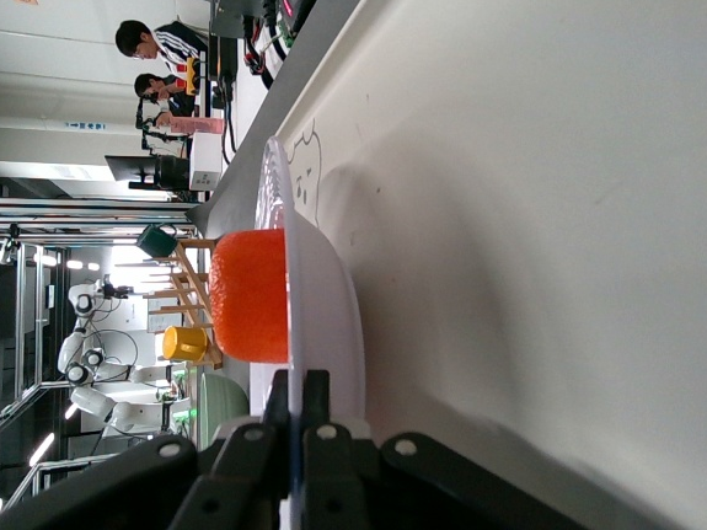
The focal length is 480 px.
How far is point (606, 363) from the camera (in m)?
0.102
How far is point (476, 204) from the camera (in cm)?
14.8
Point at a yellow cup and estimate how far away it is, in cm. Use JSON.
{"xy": [185, 342], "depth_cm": 93.8}
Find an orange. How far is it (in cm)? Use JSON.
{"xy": [247, 278], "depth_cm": 19.9}
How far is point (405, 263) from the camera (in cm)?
19.3
